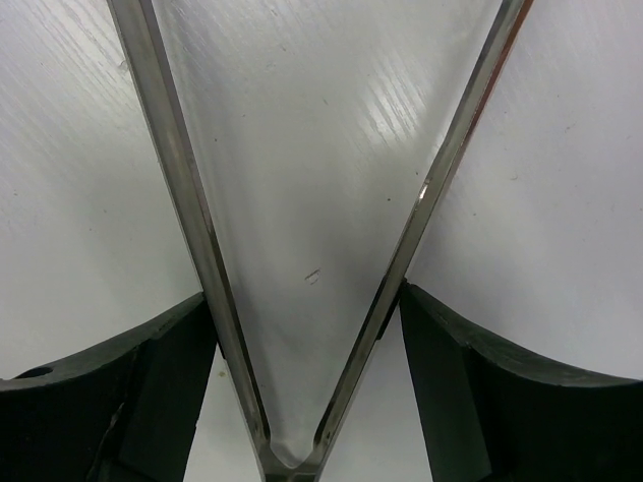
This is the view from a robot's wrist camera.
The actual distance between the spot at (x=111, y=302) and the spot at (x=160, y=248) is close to 1.2 inches.
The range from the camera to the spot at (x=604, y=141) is 5.1 inches.
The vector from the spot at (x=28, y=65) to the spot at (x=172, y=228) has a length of 2.5 inches.
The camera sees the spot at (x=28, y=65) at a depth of 4.8 inches.
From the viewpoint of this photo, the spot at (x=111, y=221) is 5.5 inches away.
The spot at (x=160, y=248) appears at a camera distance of 5.6 inches.
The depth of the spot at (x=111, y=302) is 5.9 inches.
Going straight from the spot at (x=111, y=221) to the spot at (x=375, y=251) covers 3.7 inches.
